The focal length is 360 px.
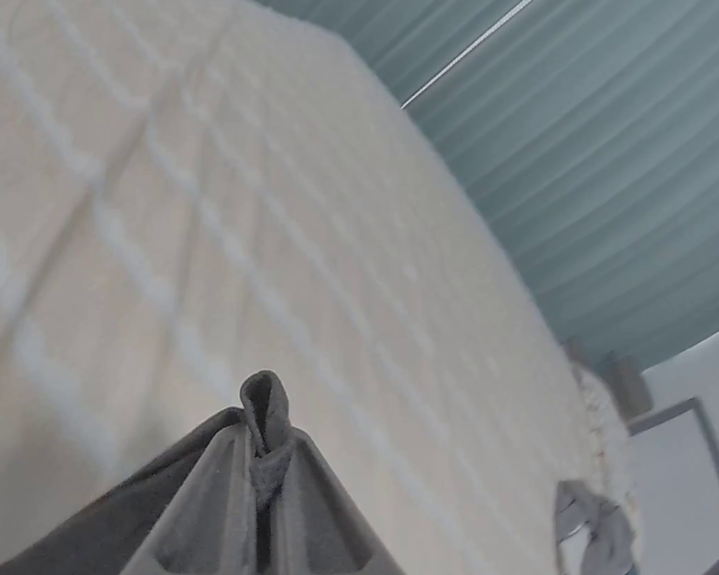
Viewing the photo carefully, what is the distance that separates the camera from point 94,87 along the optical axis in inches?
7.89

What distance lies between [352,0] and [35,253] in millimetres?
1629

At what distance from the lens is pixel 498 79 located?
50.46 inches

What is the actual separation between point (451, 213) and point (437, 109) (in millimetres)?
763

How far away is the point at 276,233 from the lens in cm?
30.0

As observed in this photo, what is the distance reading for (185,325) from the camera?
19.3cm

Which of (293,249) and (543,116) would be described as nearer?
(293,249)

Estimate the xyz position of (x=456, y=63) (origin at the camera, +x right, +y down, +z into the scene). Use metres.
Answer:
(0.419, -0.853, 1.293)

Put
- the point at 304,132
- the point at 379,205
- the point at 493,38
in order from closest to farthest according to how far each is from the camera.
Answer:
1. the point at 304,132
2. the point at 379,205
3. the point at 493,38

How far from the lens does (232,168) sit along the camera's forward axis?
11.38 inches

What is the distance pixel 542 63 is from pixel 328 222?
1.36 meters

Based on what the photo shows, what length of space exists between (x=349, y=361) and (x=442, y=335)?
210 millimetres

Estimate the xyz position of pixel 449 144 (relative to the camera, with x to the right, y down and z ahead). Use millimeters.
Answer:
(382, -565, 1439)

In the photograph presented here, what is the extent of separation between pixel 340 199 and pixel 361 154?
0.579 ft

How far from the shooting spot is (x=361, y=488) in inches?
10.01

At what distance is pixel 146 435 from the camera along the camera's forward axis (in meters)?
0.15

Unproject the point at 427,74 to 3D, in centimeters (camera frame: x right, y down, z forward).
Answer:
(30.9, -82.8, 133.2)

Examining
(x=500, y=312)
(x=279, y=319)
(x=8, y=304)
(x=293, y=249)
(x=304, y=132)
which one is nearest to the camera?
(x=8, y=304)

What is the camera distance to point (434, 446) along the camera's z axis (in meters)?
0.36

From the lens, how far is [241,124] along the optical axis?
0.33 metres

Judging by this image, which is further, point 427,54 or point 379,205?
point 427,54

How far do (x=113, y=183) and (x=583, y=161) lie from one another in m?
1.63

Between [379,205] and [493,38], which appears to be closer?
[379,205]
